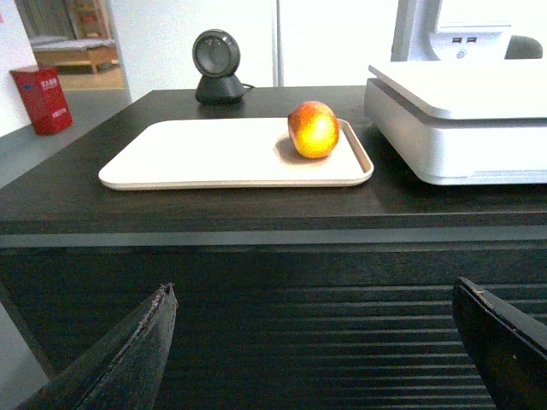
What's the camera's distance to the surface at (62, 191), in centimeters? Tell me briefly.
The surface at (62, 191) appears at a camera distance of 38.2 centimeters.
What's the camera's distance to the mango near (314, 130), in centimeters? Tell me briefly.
The mango near (314, 130) appears at a camera distance of 40.7 centimeters.
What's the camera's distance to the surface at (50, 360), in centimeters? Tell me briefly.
The surface at (50, 360) appears at a camera distance of 43.0 centimeters.
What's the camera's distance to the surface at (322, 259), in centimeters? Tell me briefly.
The surface at (322, 259) appears at a camera distance of 34.5 centimeters.
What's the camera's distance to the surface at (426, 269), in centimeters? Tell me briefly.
The surface at (426, 269) appears at a camera distance of 34.9 centimeters.
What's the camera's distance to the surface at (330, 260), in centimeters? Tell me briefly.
The surface at (330, 260) appears at a camera distance of 34.5 centimeters.
